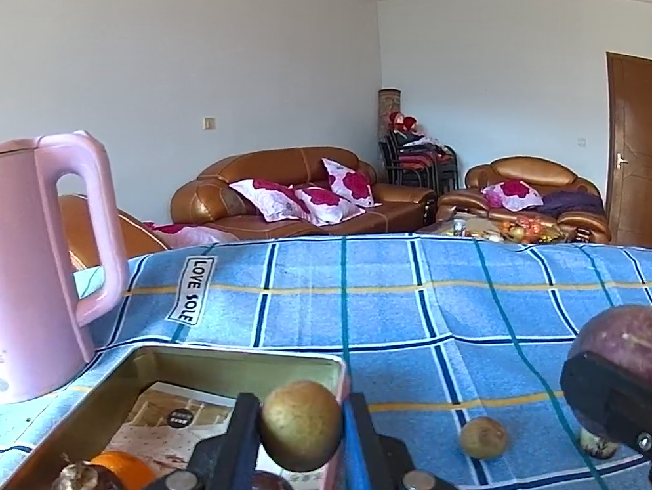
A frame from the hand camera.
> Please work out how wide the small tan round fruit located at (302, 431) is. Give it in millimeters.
My estimate is 23 millimeters.
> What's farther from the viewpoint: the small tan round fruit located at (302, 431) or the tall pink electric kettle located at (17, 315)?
The tall pink electric kettle.
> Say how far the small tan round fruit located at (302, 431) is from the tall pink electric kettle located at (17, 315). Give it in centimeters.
Just about 28.3 centimeters.
